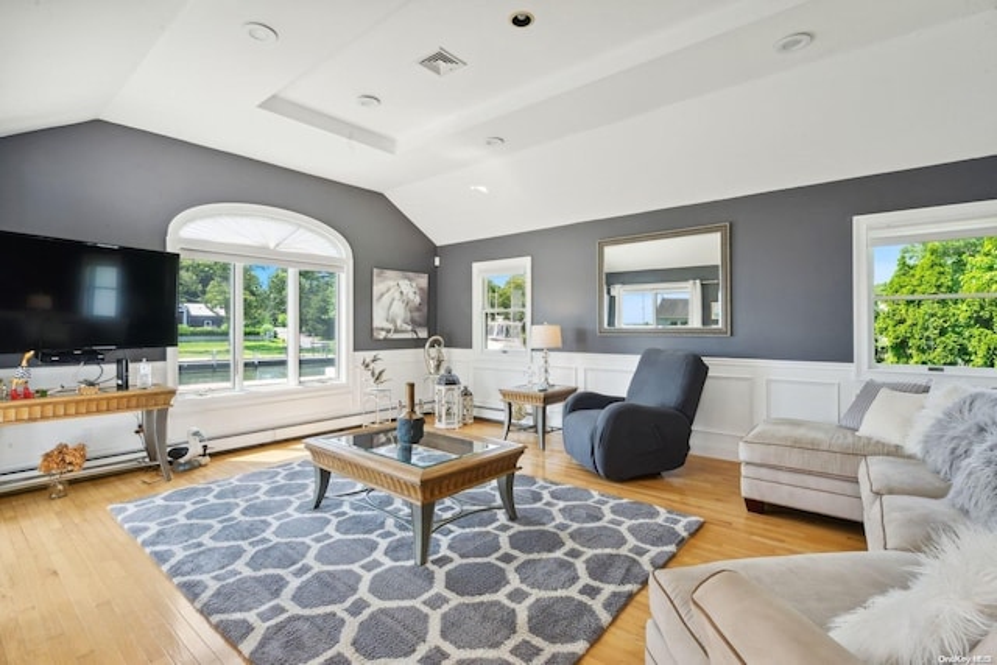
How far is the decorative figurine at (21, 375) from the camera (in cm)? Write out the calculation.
Edges: (25, 352), (23, 398)
Actual size ≈ 31.7 cm
Size in pixels = √((25 - 23)² + (398 - 352)²) = 46 px
Focal length ≈ 470 px
Distance = focal length × actual size / size in pixels = 470 × 31.7 / 46 = 323.9 cm
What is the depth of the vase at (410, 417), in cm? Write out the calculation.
Edges: (412, 382), (409, 444)
Actual size ≈ 38.5 cm
Size in pixels = √((412 - 409)² + (444 - 382)²) = 62 px
Distance = focal length × actual size / size in pixels = 470 × 38.5 / 62 = 291.9 cm
